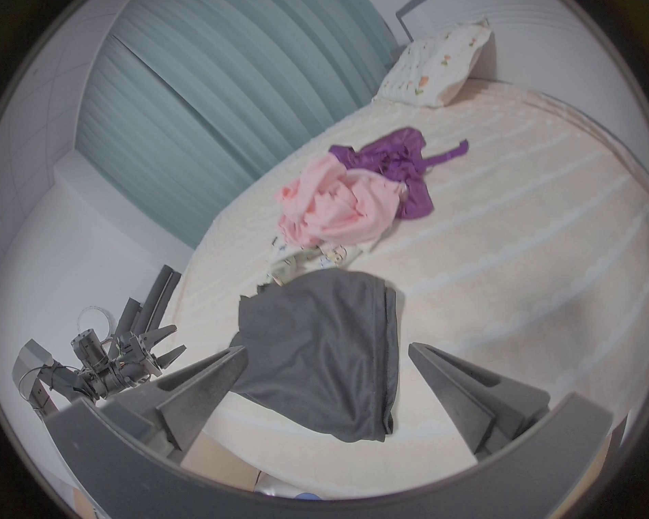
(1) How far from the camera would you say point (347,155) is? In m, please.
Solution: Approximately 0.395 m.
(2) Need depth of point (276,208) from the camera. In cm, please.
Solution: I'd estimate 62.1 cm.
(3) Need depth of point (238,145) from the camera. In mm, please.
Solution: Roughly 1307 mm.
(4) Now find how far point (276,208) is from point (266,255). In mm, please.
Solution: Just about 232 mm.
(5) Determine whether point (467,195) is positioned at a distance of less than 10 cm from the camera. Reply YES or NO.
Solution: NO
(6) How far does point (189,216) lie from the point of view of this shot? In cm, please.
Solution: I'd estimate 190.5 cm.
